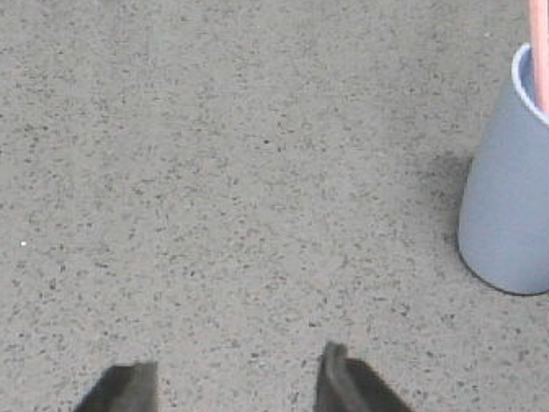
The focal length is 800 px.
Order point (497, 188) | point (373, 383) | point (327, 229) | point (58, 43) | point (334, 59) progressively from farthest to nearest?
point (334, 59)
point (58, 43)
point (327, 229)
point (497, 188)
point (373, 383)

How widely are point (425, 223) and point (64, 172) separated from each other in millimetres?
185

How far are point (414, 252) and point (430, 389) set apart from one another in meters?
0.076

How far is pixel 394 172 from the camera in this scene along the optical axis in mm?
435

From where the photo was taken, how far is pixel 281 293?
369 millimetres

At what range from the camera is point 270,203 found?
1.330ft

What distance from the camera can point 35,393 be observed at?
0.316 metres

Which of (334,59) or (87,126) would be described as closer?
(87,126)

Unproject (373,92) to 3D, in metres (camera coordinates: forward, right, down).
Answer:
(0.478, 0.058, -0.067)

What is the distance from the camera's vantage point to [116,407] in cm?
10.2

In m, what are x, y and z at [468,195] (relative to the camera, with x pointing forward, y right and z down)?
(0.379, 0.090, -0.005)

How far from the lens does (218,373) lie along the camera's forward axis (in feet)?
1.100

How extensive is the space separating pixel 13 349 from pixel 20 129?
0.132 metres

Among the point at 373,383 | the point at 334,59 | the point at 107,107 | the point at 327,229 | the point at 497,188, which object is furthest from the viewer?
the point at 334,59

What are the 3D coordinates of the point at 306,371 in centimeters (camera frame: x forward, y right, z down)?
(34.3, 1.4, 7.1)

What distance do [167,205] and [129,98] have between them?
8.1cm

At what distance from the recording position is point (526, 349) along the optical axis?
37.0cm

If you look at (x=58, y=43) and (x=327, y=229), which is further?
(x=58, y=43)

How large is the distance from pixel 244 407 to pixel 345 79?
8.99 inches

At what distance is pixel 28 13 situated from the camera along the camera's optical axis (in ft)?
1.563

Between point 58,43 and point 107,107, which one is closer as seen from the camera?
point 107,107

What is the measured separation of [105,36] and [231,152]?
11.6 centimetres

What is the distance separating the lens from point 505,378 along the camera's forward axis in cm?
35.7
